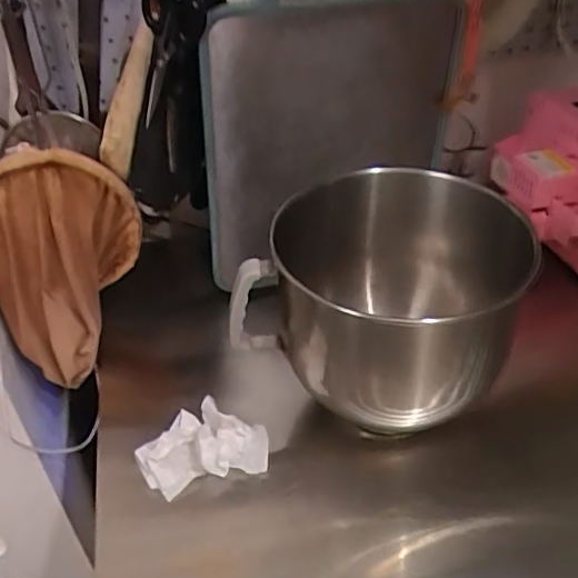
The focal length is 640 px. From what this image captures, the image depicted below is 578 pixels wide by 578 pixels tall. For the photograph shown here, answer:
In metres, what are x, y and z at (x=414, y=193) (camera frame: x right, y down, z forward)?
(0.130, -0.099, 0.670)

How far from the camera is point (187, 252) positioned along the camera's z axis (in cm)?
98.2

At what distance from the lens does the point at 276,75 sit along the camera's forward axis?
0.685 meters

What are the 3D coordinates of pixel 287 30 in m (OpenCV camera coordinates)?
(-0.002, -0.264, 0.650)

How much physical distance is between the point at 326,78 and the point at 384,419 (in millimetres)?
365

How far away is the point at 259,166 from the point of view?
732 millimetres

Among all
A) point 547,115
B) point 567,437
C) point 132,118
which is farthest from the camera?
point 567,437

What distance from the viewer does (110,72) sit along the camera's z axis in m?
0.853

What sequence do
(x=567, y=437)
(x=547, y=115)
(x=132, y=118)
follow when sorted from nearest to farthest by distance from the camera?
(x=132, y=118), (x=547, y=115), (x=567, y=437)

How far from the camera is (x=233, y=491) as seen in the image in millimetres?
1193

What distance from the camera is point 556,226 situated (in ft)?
2.643

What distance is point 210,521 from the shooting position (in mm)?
1227

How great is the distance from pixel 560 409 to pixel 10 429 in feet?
2.636

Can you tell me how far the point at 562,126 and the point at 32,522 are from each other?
3.064 ft

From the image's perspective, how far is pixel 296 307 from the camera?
2.075 feet

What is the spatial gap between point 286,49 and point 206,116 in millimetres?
113

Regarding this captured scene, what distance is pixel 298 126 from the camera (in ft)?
2.368

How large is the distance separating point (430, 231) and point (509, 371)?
16.81 inches

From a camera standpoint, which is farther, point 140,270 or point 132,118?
point 140,270

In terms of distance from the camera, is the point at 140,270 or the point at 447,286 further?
the point at 140,270

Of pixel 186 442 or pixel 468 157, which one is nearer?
pixel 186 442

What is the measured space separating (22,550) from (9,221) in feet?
1.901

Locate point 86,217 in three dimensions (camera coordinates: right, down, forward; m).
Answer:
(-0.235, -0.083, 0.731)
